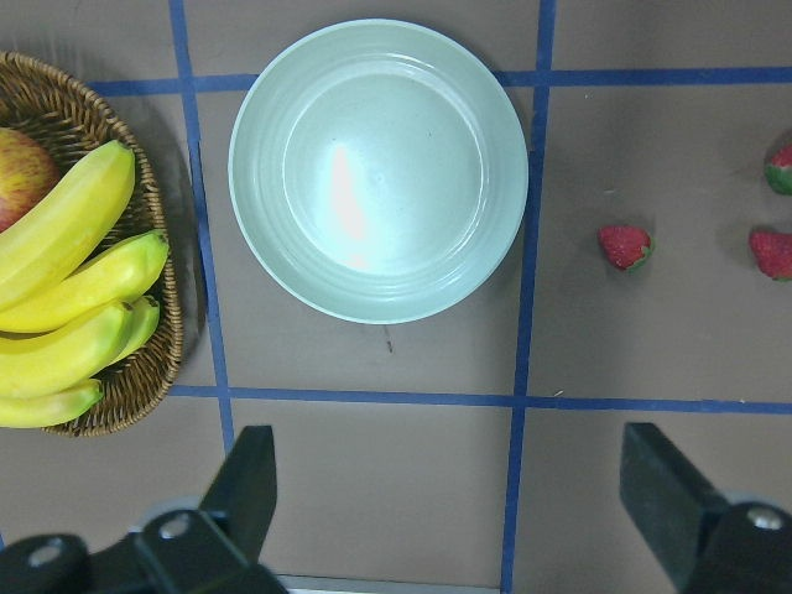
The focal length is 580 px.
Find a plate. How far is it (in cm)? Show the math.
Position in the image: (378, 155)
Endpoints: (229, 172), (527, 172)
Apparent size = 527 − 229 = 298 px
Physical size ≈ 19.7 cm
Distance from the camera = focal length × physical size / apparent size = 580 × 19.7 / 298 = 38.3 cm
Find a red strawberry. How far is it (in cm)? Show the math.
Position in the image: (628, 244)
Endpoints: (602, 248), (652, 248)
Apparent size = 652 − 602 = 50 px
Physical size ≈ 3.2 cm
Distance from the camera = focal length × physical size / apparent size = 580 × 3.2 / 50 = 37.1 cm
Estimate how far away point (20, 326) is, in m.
0.391
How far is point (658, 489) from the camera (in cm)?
12.2
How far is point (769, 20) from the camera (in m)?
0.354
